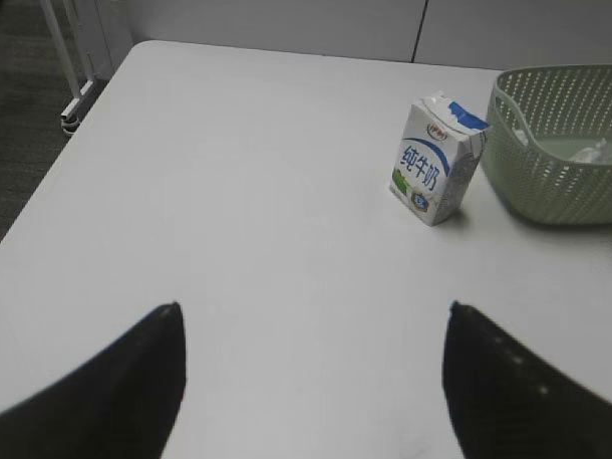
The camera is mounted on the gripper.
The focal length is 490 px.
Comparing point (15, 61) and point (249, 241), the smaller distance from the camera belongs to point (249, 241).
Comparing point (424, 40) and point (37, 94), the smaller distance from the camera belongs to point (424, 40).
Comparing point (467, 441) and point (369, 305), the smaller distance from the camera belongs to point (467, 441).
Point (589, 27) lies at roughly 627 millimeters from the camera.
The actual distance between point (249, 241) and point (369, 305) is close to 121 millimeters.
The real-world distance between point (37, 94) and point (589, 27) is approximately 1778 millimeters.
